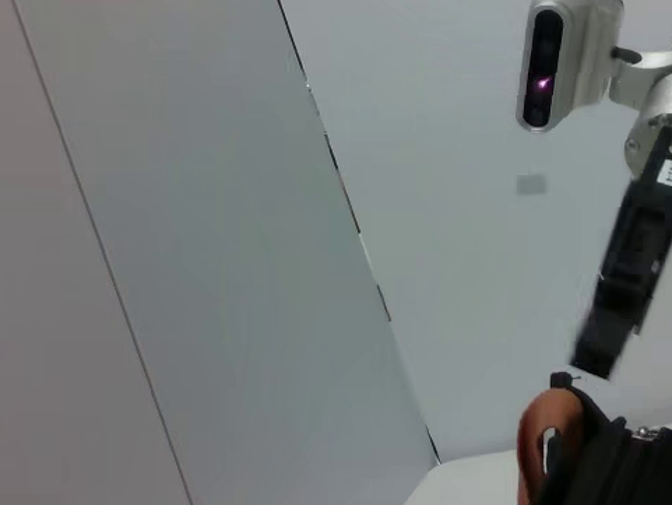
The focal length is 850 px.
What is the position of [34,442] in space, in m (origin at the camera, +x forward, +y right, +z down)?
(0.535, -0.188, 0.119)

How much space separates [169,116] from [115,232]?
0.143 metres

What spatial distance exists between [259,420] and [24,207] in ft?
0.919

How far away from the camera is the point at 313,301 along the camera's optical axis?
862 millimetres

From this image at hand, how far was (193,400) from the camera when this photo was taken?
0.674 meters

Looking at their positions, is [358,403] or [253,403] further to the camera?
[358,403]

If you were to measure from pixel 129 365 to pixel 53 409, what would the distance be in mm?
77

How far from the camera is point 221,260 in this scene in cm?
75.0

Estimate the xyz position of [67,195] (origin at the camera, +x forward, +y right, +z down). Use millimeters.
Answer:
(611, -193, -41)

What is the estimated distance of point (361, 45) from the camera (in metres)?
0.928

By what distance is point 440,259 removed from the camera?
94.2cm

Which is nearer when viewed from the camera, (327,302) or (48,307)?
(48,307)

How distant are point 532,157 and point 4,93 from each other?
0.520 m

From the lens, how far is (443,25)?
886mm

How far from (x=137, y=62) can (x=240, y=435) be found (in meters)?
0.327

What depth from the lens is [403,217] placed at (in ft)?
3.115

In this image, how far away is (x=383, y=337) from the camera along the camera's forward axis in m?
0.970

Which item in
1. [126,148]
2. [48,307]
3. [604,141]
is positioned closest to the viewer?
[48,307]

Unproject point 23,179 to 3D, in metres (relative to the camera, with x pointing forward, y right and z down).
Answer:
(0.580, -0.214, -0.050)

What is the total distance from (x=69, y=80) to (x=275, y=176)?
0.266 metres

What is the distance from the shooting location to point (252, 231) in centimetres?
80.2

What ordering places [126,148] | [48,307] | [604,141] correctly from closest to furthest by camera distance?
[48,307] → [126,148] → [604,141]

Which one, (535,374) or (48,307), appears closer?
(48,307)
